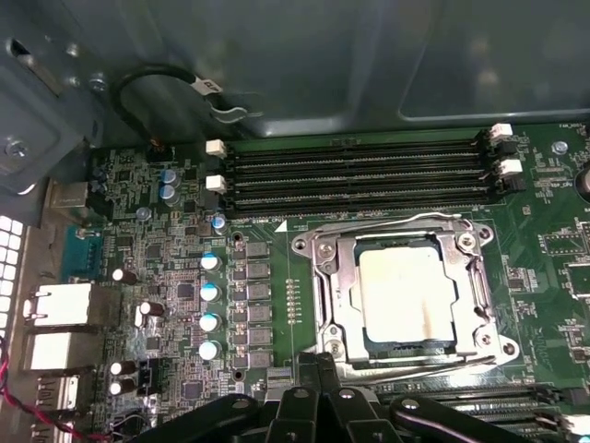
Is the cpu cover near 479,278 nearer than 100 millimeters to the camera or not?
no
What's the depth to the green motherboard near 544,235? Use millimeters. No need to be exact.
185 millimeters
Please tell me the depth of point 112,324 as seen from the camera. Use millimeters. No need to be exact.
174 millimeters
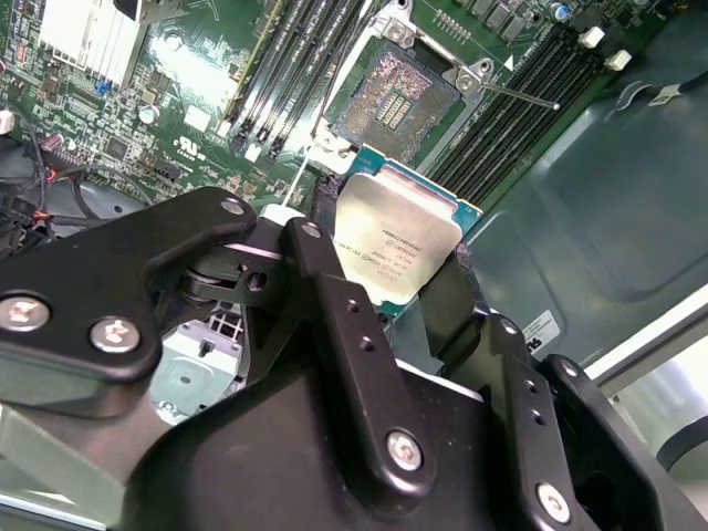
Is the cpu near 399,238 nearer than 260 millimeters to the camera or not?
yes
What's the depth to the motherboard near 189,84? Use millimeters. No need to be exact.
248 millimeters
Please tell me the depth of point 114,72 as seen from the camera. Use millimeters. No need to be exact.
240 millimeters
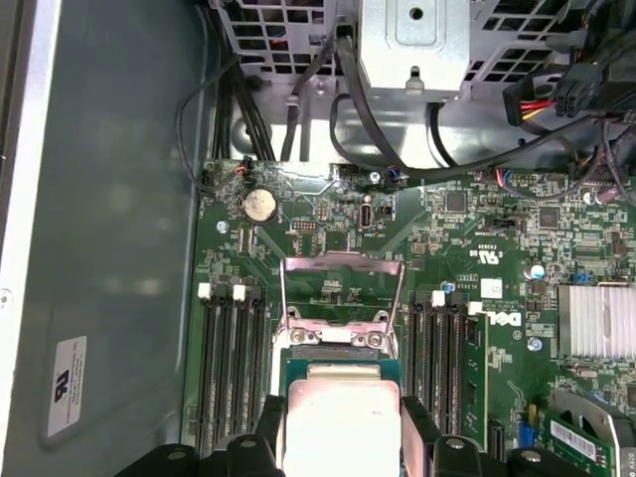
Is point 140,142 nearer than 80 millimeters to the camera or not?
no
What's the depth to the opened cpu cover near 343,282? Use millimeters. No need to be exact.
244 millimeters
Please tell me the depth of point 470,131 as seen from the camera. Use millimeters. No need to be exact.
266 millimeters
